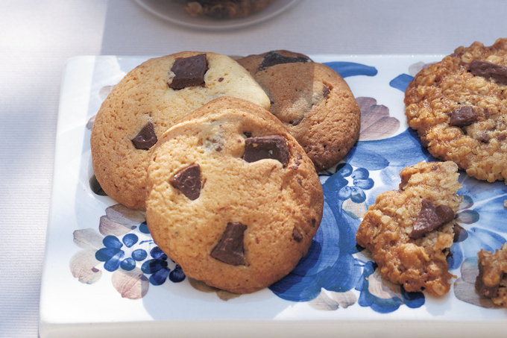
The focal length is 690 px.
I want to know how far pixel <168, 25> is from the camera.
382 mm.
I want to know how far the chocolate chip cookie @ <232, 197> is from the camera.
241 mm.
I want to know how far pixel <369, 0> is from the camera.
403 mm.
